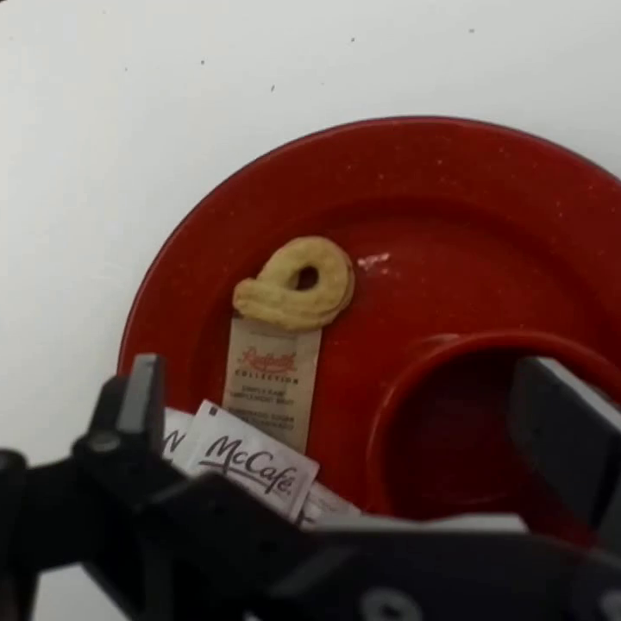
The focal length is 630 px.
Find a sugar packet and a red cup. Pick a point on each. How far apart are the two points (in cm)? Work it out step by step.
Sugar packet: at (232, 449), depth ≈ 29.0 cm
Red cup: at (446, 464), depth ≈ 29.2 cm
Gap across the image ≈ 9.9 cm
Depth gap = 29.2 − 29.0 = 0.2 cm
Total distance = √(gap across the image² + depth gap²) = √(9.9² + 0.2²) = 9.9 cm
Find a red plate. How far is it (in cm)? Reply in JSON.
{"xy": [500, 240], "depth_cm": 28.0}
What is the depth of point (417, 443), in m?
0.293
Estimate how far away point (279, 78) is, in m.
0.302
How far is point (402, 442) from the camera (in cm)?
29.3
